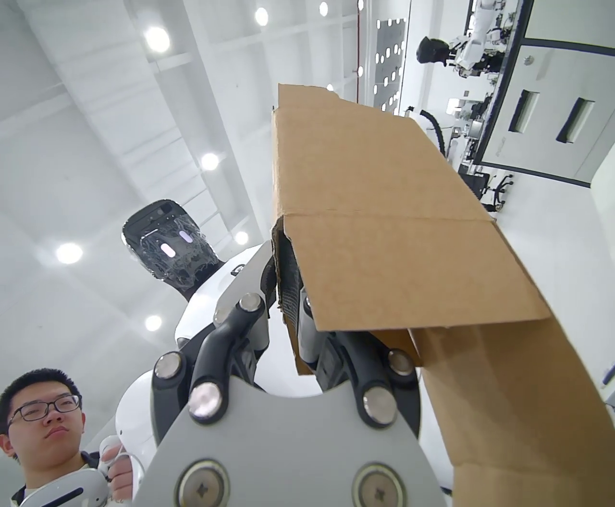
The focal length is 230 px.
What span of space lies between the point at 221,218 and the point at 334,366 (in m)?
4.350

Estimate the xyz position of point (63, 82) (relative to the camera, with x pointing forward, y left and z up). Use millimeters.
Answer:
(2171, 2449, 1759)

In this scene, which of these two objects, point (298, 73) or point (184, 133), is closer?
point (184, 133)

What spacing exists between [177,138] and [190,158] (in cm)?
32.3

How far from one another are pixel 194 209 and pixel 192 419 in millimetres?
4044

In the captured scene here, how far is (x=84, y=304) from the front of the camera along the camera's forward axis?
108.58 inches

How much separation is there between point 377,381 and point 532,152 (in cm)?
91.0

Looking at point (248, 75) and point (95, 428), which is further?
point (248, 75)

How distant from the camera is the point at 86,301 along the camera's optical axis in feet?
9.082

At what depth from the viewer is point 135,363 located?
3.414 m

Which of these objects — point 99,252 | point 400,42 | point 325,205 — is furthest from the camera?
point 400,42

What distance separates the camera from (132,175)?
288.4 cm

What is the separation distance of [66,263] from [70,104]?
5.725 ft

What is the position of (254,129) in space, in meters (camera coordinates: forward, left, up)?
(4.241, 0.820, 2.231)

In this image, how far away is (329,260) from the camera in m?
0.072

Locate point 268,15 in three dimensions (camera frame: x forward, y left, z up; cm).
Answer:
(381.0, 51.7, 416.5)

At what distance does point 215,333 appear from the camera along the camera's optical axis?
0.244 ft

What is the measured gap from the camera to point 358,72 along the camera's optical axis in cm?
550.6

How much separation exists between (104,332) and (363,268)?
13.370 feet

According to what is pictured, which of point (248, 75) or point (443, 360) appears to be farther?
point (248, 75)

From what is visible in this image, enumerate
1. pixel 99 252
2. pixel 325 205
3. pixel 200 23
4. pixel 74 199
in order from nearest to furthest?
pixel 325 205, pixel 74 199, pixel 99 252, pixel 200 23

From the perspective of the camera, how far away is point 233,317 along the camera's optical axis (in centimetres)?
8.2

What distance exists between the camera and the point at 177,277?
506 mm
